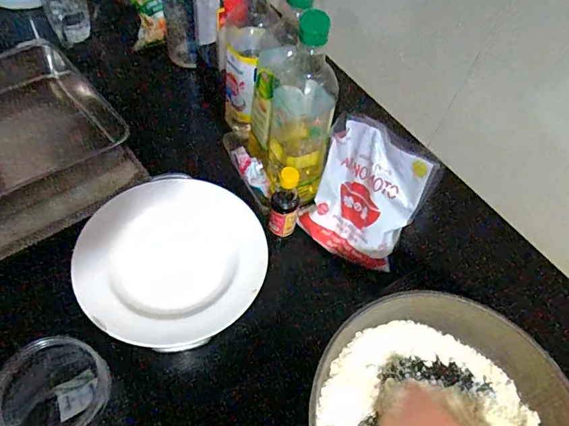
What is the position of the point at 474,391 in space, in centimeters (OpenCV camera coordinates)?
(18.9, 17.8, 43.5)

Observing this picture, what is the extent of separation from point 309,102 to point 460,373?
15.17 inches

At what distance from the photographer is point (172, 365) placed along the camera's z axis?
58.1 cm

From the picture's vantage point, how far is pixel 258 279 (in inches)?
19.67

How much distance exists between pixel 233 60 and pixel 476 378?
0.536 meters

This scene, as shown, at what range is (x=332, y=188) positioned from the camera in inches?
24.92

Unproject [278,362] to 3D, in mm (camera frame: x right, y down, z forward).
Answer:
(-9, 211, 618)

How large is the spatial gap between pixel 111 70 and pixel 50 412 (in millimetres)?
706

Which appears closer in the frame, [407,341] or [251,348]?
[407,341]

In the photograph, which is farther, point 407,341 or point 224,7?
point 224,7

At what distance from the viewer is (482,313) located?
1.454ft

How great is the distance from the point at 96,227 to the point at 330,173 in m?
0.317

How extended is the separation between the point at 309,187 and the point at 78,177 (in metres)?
0.347

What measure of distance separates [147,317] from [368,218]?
309 millimetres

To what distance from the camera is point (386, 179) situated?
1.863 feet

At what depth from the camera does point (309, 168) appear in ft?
2.163

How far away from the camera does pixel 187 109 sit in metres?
0.938

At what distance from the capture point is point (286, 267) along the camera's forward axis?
67.2 cm

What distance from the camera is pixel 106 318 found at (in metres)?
0.466

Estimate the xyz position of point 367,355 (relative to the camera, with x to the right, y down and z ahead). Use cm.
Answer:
(8.2, 14.2, 43.6)

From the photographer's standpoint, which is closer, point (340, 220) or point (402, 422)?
point (402, 422)

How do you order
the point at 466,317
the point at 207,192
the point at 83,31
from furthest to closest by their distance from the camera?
the point at 83,31
the point at 207,192
the point at 466,317

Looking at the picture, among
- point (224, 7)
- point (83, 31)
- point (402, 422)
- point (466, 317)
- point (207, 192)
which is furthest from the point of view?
point (83, 31)
